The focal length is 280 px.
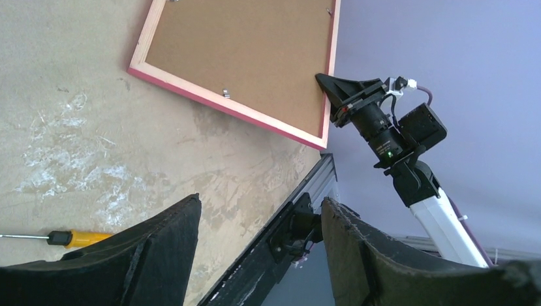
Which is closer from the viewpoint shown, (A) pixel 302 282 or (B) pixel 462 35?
(B) pixel 462 35

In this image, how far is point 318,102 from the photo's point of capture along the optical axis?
1.717ft

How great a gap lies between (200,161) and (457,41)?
0.596 metres

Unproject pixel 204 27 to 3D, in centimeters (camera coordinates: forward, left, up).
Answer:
(41.6, 9.8, 18.5)

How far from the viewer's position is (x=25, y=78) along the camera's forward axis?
0.271 meters

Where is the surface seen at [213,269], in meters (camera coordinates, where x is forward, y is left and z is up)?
(0.459, 0.093, -0.192)

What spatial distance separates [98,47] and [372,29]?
1.944 feet

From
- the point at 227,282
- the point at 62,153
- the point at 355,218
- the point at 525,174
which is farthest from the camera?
the point at 525,174

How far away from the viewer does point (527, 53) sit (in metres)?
0.547

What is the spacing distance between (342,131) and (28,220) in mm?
724

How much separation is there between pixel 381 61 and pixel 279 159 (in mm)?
357

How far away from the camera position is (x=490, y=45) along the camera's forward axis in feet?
1.874

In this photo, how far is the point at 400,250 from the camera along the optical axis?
77 mm

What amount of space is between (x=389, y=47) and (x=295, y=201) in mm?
435

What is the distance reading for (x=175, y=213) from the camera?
0.112 meters

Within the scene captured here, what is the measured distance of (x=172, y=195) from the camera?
40.1cm

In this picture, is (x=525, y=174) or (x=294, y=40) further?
(x=525, y=174)

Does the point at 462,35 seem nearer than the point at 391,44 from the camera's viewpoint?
Yes

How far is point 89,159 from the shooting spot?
0.313m

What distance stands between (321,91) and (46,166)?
0.428m

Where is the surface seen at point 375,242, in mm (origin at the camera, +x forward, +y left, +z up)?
(84, -32, -27)

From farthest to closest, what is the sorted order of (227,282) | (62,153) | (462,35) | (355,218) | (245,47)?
(462,35), (227,282), (245,47), (62,153), (355,218)

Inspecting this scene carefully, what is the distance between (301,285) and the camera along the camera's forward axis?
0.697m
